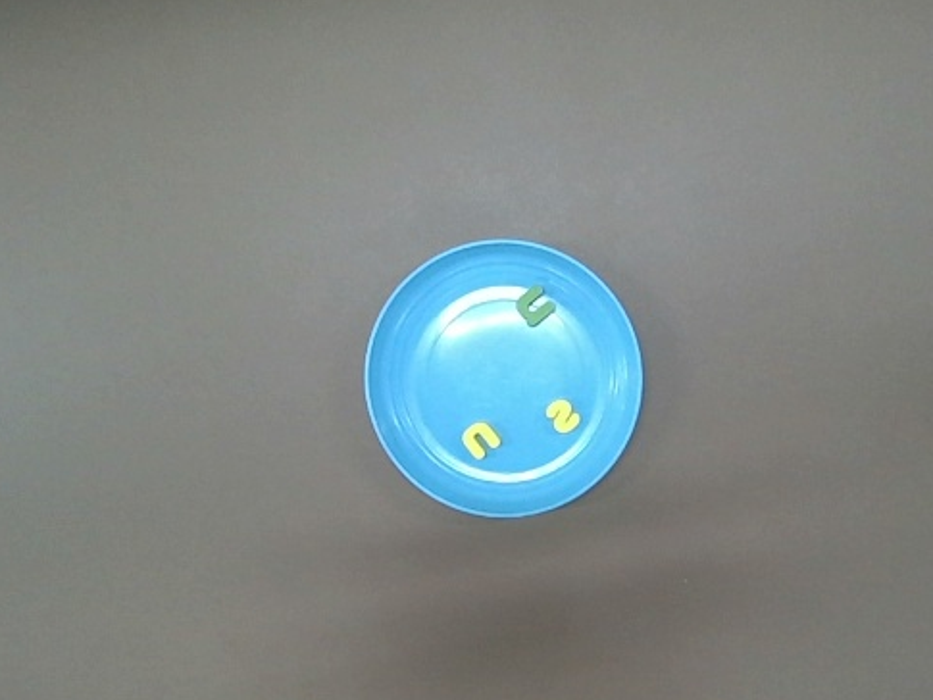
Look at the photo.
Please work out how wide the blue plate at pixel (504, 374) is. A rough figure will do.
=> Around 8 inches, I'd say.
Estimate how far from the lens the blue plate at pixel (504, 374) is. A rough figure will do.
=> Approximately 22 inches.
